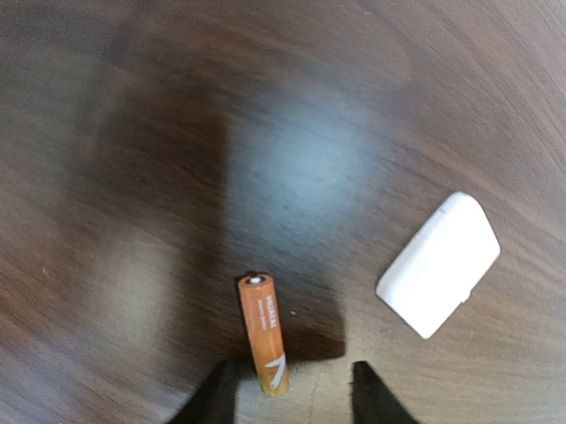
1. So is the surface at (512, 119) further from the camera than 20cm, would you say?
No.
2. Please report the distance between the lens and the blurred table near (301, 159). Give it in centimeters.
8.9cm.
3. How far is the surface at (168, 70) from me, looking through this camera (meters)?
0.078m.
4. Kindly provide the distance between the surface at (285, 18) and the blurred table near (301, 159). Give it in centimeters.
4.7cm.
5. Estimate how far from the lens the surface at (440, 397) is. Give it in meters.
0.118m.
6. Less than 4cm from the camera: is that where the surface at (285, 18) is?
No.
